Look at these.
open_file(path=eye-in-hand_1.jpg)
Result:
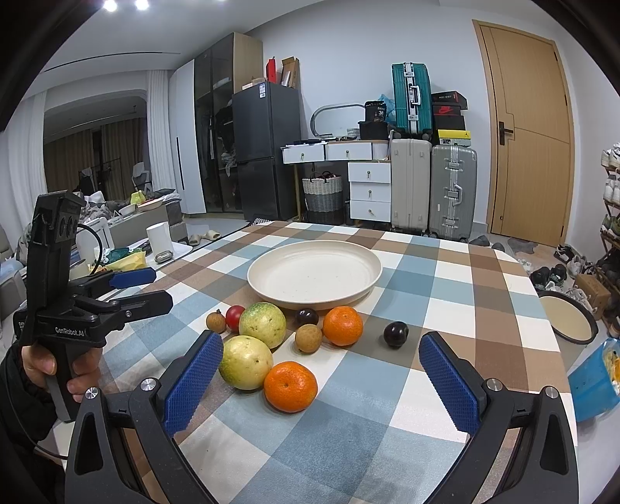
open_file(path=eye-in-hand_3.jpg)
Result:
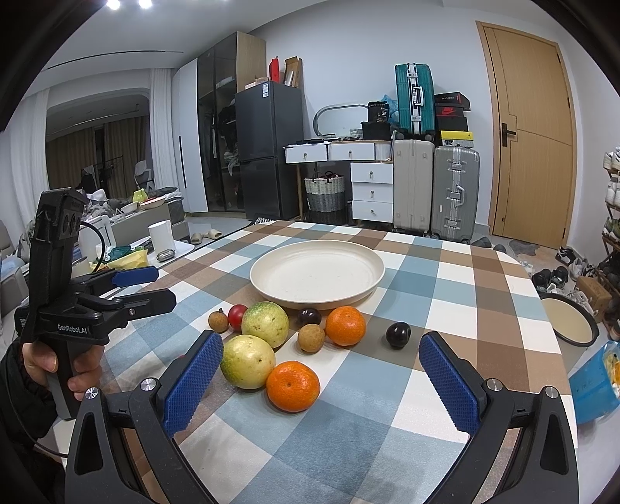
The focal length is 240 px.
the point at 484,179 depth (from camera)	176 centimeters.
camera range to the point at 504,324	24 centimeters.
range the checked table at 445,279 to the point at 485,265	12 centimeters.
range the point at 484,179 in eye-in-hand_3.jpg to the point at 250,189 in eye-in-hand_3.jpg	244 centimeters.
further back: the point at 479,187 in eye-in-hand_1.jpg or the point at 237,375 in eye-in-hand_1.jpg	The point at 479,187 in eye-in-hand_1.jpg.
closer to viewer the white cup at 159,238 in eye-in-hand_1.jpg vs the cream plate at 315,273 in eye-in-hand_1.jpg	The cream plate.
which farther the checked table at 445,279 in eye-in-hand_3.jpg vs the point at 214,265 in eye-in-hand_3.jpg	The point at 214,265 in eye-in-hand_3.jpg.
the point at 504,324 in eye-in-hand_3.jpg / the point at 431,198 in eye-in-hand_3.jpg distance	170 centimeters.
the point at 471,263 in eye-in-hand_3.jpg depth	40 centimeters.
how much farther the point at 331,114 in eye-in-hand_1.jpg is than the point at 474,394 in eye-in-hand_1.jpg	201 centimeters.
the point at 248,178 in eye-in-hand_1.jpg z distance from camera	239 centimeters.
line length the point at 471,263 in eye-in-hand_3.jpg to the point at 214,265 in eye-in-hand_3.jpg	52 centimeters.
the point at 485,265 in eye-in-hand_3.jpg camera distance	39 centimeters.
